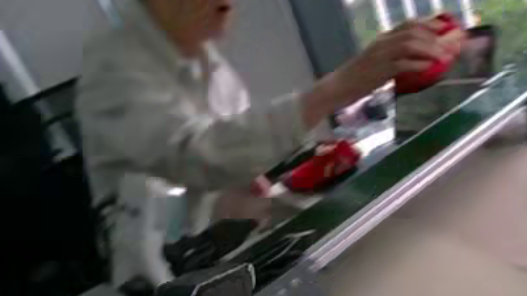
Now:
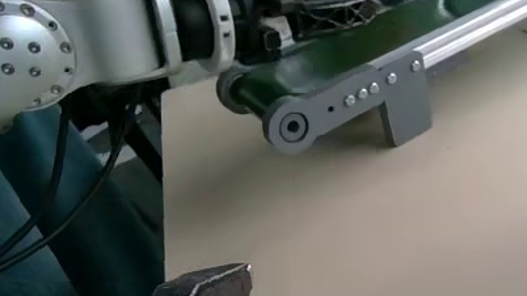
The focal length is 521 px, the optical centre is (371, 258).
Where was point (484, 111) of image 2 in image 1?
[376, 291]
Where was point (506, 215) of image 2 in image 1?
out of view
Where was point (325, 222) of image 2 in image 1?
out of view
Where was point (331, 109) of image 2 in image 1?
out of view
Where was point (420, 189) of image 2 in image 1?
out of view
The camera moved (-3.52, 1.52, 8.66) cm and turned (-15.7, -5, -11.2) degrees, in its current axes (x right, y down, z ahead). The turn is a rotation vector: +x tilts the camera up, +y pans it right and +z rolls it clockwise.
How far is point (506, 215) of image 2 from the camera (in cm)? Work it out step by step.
In image 1: out of view, so can't triangulate
Depth ≈ 33.3 cm
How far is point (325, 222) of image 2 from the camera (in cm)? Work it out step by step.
In image 1: out of view, so can't triangulate
Depth ≈ 36.4 cm
